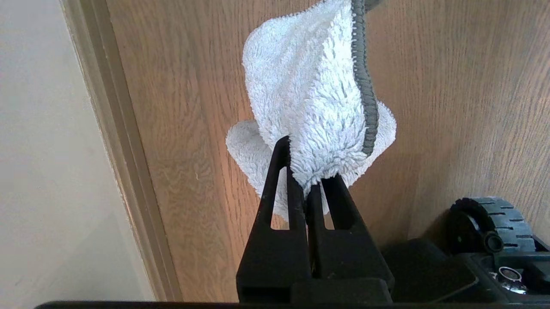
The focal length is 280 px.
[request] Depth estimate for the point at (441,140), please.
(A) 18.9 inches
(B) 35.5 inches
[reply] (A)
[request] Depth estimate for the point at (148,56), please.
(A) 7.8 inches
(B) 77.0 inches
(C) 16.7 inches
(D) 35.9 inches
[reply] (C)
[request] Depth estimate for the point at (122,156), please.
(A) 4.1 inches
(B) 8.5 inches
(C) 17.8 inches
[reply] (C)
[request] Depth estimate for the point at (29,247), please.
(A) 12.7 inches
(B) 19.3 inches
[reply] (A)
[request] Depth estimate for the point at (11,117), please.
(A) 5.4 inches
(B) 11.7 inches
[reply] (B)
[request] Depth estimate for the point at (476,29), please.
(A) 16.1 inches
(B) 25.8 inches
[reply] (A)
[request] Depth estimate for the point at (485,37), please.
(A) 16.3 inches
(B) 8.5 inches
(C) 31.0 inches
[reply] (A)
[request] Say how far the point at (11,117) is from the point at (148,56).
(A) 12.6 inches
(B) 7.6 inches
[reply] (B)
